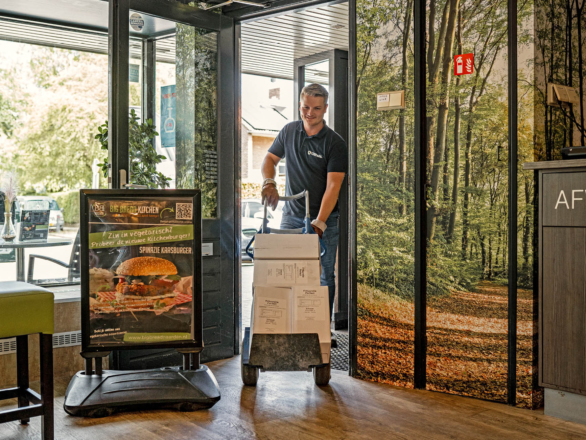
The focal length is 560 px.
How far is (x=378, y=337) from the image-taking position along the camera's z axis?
11.1 ft

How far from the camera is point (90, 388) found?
285cm

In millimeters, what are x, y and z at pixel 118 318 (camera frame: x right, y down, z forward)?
(-914, 515, 2936)

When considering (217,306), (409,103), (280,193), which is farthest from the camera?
(280,193)

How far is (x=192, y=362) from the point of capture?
313 cm

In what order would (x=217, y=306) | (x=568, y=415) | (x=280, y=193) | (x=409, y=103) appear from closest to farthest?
(x=568, y=415) → (x=409, y=103) → (x=217, y=306) → (x=280, y=193)

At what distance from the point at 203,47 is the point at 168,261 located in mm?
1675

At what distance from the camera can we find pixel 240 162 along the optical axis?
413 centimetres

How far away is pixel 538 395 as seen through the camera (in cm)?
288

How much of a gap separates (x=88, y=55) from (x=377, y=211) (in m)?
3.78

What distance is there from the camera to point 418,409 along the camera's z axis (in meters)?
2.87

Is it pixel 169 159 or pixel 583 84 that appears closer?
pixel 583 84

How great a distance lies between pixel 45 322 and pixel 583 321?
2.44 meters

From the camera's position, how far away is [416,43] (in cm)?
321

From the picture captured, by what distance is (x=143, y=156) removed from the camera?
11.7 ft

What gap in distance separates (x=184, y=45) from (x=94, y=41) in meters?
1.97

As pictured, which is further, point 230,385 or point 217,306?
point 217,306

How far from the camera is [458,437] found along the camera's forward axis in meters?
2.48

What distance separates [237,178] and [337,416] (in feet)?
6.29

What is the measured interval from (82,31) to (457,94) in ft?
11.9

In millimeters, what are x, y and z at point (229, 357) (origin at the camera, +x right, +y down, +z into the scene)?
(-454, 976, 3965)

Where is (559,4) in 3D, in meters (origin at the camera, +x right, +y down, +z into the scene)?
(1.44, -1.16, 3.00)

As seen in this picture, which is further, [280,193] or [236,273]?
[280,193]
